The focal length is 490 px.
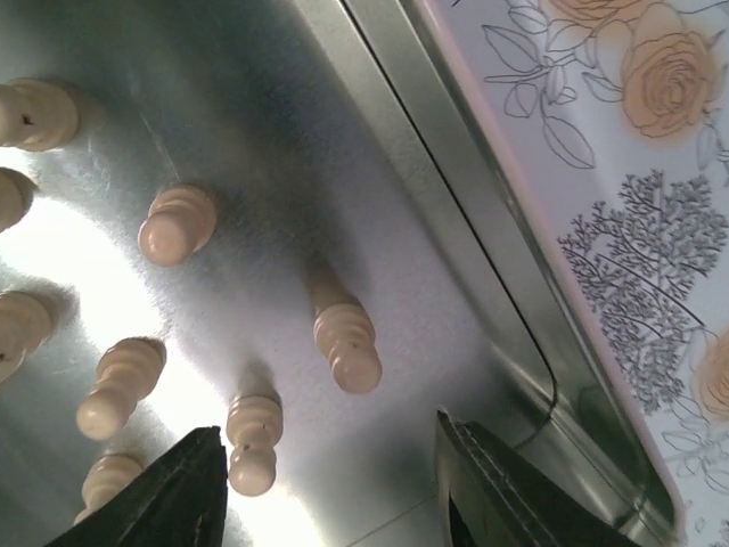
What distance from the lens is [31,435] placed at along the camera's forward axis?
13.3 cm

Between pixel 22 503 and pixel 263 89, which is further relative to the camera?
pixel 22 503

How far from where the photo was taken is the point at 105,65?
0.355 feet

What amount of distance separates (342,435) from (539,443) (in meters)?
0.065

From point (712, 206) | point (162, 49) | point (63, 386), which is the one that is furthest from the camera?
point (712, 206)

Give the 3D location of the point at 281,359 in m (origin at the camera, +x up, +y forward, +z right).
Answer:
(-0.025, 0.139, -0.024)

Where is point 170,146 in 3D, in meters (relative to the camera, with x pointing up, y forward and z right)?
(0.031, 0.116, -0.047)

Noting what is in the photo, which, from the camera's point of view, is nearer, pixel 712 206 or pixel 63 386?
pixel 63 386

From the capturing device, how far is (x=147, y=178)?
4.62 inches

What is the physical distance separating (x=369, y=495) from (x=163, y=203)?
113 mm

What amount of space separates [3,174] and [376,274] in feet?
0.312

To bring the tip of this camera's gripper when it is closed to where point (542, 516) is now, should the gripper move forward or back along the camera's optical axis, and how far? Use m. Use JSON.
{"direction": "back", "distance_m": 0.035}

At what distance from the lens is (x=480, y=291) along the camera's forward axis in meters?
0.144

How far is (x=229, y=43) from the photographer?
11.2 centimetres

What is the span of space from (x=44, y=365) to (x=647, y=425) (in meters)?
0.195

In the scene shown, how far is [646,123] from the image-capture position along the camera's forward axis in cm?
14.0

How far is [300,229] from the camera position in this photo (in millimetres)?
129

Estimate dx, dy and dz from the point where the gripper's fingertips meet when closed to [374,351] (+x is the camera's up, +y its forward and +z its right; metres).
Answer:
(0.016, 0.023, 0.007)

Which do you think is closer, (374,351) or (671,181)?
(374,351)

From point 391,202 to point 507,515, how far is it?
0.275 feet

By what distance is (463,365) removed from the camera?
15.1 cm

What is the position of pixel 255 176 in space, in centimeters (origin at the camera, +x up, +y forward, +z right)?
(2.5, 12.2, -2.8)

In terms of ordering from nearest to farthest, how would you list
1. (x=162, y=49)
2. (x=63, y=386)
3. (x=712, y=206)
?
1. (x=162, y=49)
2. (x=63, y=386)
3. (x=712, y=206)

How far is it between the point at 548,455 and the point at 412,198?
0.097 m

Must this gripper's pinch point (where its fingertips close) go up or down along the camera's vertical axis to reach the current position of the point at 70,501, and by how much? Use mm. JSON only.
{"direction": "down", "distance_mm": 35}

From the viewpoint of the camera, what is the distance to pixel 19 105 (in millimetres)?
87

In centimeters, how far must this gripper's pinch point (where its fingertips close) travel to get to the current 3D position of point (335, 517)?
8.1
